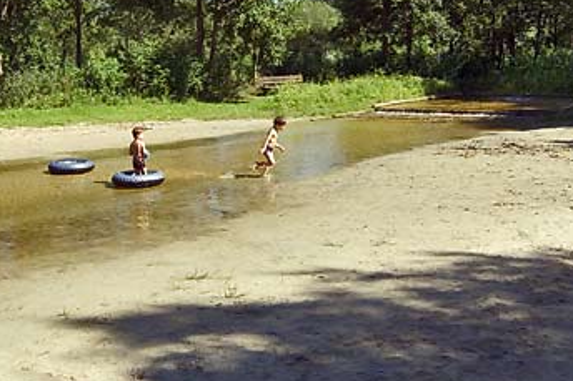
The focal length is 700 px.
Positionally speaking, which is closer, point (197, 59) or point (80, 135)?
point (80, 135)

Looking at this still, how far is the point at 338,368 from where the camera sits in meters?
5.69

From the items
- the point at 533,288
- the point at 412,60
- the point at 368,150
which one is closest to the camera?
the point at 533,288

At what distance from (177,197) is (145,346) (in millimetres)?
8715

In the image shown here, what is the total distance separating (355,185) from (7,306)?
859cm

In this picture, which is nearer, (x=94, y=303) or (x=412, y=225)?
(x=94, y=303)

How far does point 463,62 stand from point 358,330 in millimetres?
42276

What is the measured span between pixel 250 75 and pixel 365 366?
37.3 metres

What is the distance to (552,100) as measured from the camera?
3647 centimetres

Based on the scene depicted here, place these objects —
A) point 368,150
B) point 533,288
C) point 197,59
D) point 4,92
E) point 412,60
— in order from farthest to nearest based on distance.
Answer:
1. point 412,60
2. point 197,59
3. point 4,92
4. point 368,150
5. point 533,288

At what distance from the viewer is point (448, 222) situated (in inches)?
429

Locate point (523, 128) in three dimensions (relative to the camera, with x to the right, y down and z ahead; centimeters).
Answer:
(801, -213, 2474)

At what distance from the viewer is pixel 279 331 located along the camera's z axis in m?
6.54

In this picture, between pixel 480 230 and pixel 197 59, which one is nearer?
pixel 480 230

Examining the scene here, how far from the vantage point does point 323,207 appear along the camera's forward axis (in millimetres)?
12806

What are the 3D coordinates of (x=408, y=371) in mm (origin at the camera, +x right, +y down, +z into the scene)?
(919, 1375, 5576)

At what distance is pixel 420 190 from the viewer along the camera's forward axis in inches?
540

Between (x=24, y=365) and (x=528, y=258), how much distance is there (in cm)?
580

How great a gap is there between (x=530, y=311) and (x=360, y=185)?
26.8 feet

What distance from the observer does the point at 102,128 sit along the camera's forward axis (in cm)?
2647

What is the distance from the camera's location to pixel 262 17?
36.5 meters

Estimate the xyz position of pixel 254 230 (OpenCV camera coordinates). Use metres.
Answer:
(-0.53, 0.63, 11.32)

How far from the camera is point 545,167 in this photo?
15.6 m
